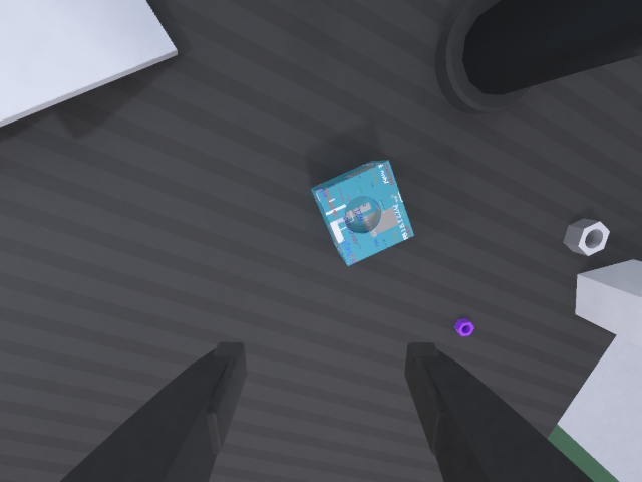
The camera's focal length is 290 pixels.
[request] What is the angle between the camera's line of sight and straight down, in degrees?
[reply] 17
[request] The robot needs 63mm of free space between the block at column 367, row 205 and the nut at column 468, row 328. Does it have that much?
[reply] Yes.
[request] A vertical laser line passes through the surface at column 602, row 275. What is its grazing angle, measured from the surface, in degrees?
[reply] 0
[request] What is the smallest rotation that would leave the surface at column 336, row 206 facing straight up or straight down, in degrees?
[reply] 0
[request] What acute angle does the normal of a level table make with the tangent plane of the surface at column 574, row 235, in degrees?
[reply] 0
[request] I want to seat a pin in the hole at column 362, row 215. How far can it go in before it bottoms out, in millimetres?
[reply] 9
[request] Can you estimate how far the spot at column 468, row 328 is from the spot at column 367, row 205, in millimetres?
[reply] 193
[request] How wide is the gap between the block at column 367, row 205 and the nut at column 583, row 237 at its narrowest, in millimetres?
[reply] 193
